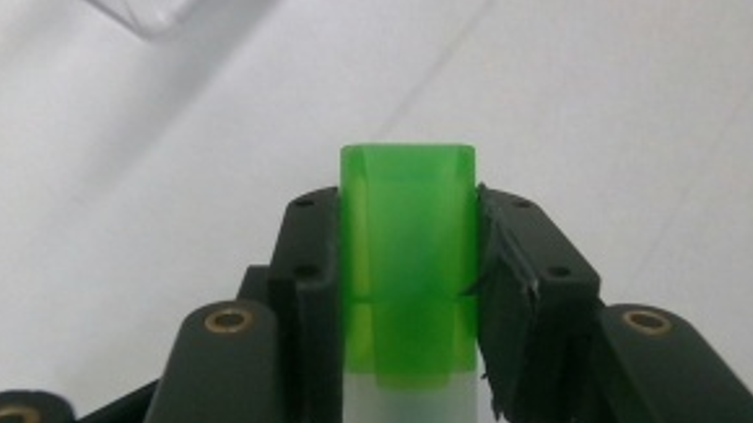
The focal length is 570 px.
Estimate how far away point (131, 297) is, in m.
0.175
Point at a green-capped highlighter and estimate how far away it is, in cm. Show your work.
Location: (408, 180)
Edge pixels: (346, 373), (473, 373)
Size in the image = 473 - 346 = 127 px
Real size ≈ 2.0 cm
Depth = focal length * real size / size in the image = 570 * 2.0 / 127 = 9.0 cm
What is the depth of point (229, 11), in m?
0.206
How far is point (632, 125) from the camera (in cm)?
19.1
